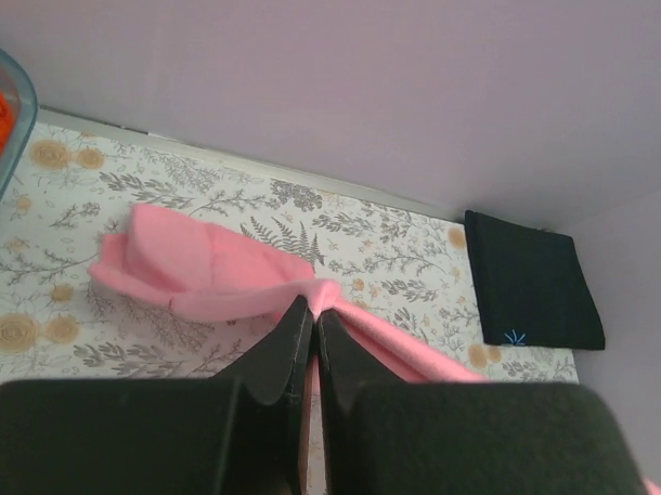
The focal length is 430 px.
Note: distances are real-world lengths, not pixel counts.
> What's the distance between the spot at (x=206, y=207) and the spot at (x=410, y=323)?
33.3 centimeters
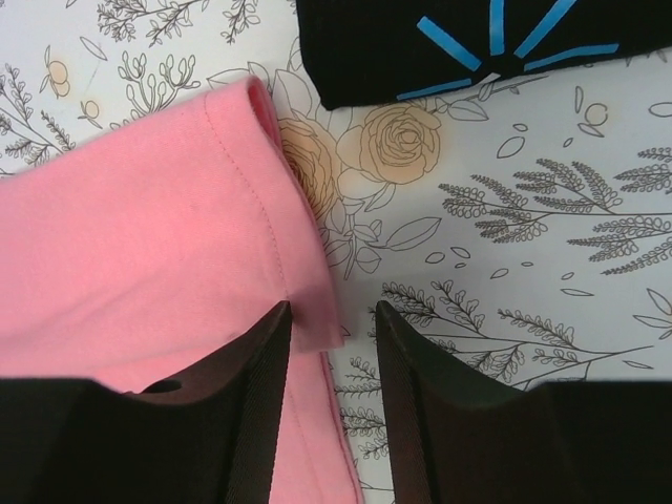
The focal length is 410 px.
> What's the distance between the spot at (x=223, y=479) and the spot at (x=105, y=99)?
15.7 centimeters
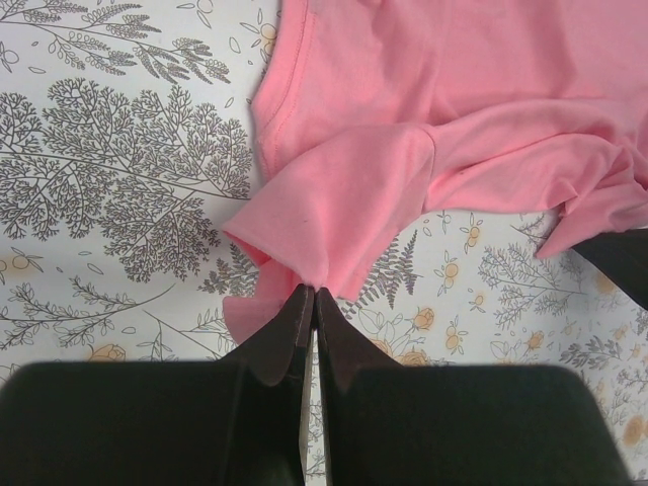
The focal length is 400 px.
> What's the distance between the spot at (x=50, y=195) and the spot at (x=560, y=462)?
22.9 centimeters
